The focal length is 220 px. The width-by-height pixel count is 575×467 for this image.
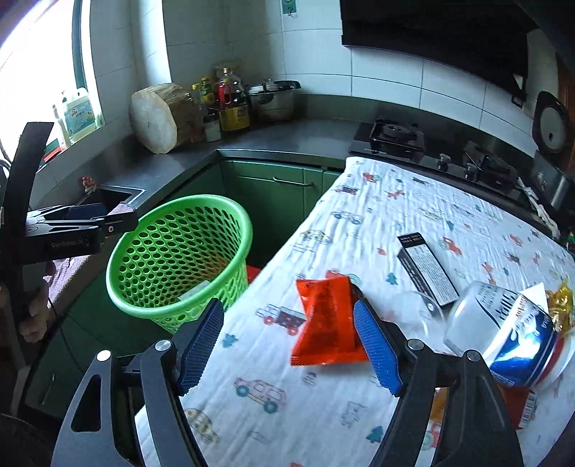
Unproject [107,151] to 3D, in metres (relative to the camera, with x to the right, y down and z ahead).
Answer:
(-0.795, -0.416, 0.676)

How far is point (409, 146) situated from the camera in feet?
2.058

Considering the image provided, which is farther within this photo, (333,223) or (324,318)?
(333,223)

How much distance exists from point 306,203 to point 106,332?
2.390 ft

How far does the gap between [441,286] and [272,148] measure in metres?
0.612

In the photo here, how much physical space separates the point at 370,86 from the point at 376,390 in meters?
1.090

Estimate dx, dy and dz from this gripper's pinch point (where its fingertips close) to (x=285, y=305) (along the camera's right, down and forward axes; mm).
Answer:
(-2, 34, 120)

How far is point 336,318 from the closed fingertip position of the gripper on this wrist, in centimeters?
8.6

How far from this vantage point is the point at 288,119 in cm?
90.1

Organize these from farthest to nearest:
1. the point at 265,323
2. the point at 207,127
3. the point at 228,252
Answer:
the point at 207,127 > the point at 228,252 > the point at 265,323

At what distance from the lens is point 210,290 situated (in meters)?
0.252

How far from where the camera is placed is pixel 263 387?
0.183 meters

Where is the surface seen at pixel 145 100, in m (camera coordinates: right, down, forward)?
(-0.535, -0.547, 0.573)

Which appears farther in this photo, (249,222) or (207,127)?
(207,127)

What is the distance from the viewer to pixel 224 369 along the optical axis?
0.196 m

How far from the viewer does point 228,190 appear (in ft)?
2.671

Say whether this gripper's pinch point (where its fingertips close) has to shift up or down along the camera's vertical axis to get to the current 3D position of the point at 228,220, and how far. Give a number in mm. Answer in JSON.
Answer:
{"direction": "up", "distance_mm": 83}

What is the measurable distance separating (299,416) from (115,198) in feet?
2.686

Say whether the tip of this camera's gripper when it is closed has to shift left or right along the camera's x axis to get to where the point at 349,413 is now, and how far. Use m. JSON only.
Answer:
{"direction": "right", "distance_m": 0.057}

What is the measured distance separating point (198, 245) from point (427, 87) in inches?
43.11

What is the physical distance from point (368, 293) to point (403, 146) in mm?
627

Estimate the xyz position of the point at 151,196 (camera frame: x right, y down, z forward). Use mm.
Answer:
(-362, -130, 505)

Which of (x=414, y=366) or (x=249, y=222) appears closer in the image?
(x=414, y=366)

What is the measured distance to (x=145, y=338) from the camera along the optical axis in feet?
1.748

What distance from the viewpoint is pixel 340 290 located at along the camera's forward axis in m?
0.213

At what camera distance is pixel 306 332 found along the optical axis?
194 millimetres

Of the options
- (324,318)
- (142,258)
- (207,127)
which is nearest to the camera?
(324,318)
